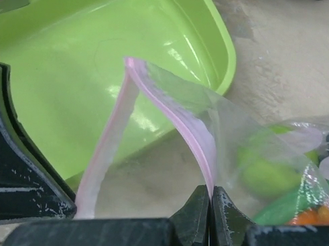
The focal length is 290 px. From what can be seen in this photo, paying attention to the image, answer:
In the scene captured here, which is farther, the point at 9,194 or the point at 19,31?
the point at 19,31

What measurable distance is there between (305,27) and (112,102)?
0.278m

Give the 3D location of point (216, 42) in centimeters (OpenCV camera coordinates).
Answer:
(5.9, -9.1, 32.2)

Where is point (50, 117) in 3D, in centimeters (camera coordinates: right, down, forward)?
(-14.4, -0.7, 40.4)

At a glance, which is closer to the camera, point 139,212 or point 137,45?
point 139,212

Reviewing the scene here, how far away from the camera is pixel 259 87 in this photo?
1.171 ft

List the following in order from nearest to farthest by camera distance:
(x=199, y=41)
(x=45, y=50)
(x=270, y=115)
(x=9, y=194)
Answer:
1. (x=9, y=194)
2. (x=270, y=115)
3. (x=199, y=41)
4. (x=45, y=50)

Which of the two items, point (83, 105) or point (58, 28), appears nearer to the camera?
point (83, 105)

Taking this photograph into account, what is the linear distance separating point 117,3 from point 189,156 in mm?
254

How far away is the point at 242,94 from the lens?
0.358m

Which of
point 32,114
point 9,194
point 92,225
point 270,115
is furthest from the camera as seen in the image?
point 32,114

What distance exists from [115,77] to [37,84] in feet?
0.353

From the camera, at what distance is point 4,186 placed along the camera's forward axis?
0.206 m

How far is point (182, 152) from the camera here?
353 mm

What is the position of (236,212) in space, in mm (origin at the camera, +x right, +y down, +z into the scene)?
(24, 30, 96)

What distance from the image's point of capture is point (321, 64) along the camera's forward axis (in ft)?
1.139

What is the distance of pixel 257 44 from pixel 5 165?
1.025 feet

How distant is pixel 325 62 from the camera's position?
347mm

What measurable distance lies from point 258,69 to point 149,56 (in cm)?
14.7

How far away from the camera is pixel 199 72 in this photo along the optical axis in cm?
37.7

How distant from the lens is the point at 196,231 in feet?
0.272

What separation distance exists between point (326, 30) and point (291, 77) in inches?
3.51

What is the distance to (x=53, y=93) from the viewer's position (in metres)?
0.415
